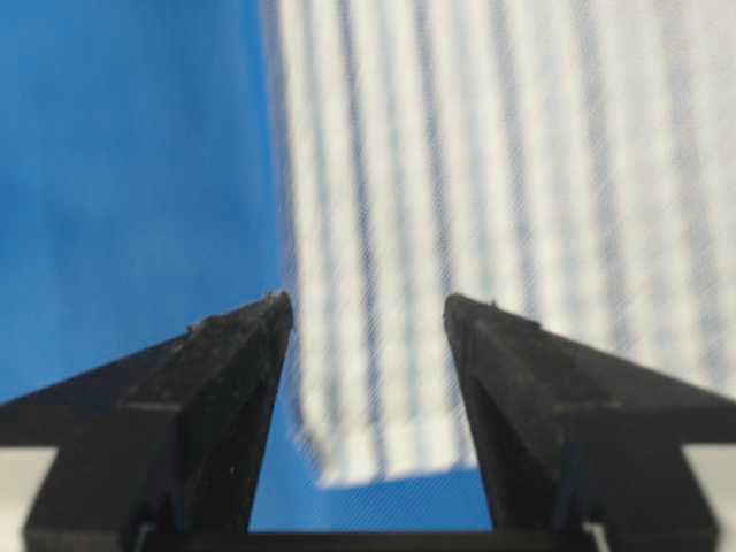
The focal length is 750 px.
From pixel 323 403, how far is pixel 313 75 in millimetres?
123

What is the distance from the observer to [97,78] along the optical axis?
305mm

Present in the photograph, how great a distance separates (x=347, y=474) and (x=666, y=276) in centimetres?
12.6

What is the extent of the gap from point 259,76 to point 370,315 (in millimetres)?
103

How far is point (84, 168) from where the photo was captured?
0.302 meters

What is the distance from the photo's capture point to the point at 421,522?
0.829ft

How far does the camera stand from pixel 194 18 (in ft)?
0.970

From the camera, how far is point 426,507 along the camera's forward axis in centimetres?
25.3

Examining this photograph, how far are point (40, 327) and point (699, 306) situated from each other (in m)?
0.243

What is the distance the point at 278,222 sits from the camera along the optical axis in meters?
0.279

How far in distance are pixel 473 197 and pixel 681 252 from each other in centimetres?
7.1

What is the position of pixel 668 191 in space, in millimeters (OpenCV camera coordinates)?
(101, -32, 247)

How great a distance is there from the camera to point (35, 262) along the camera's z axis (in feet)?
0.986

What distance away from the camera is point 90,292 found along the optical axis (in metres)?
0.293

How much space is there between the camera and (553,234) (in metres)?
0.255

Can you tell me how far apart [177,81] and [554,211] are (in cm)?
15.5

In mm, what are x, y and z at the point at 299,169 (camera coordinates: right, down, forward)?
(-24, -44, 280)

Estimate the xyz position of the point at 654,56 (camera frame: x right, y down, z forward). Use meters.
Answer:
(0.099, -0.078, 0.254)
